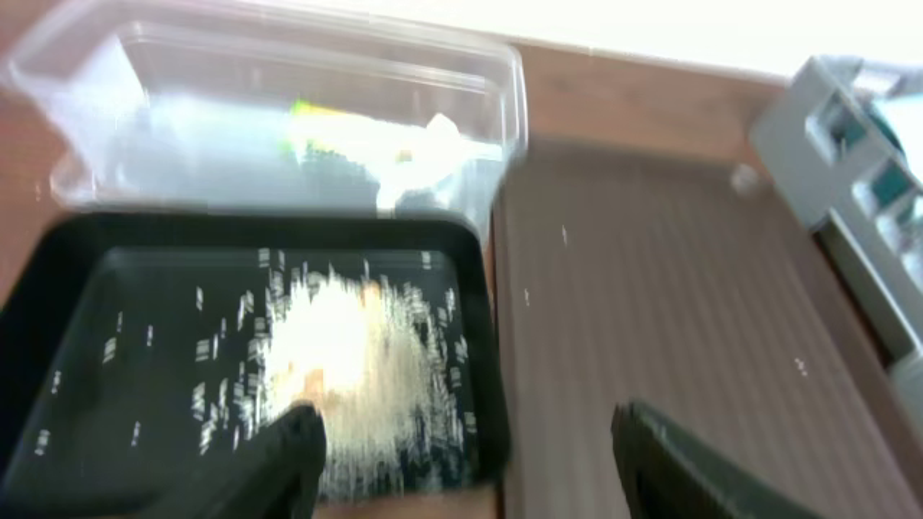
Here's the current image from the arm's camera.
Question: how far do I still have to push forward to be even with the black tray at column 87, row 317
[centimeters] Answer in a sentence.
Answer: The axial distance from the jaws to the black tray at column 87, row 317 is 17.2 cm.

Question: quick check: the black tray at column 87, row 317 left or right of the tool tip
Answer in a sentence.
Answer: To line up with the black tray at column 87, row 317, the gripper must shift left.

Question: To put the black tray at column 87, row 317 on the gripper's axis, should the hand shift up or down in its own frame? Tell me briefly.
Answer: Move down.

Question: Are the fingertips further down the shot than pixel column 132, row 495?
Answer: No.

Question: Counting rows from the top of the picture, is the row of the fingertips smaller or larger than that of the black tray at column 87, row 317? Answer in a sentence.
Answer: The row number is larger for the fingertips.

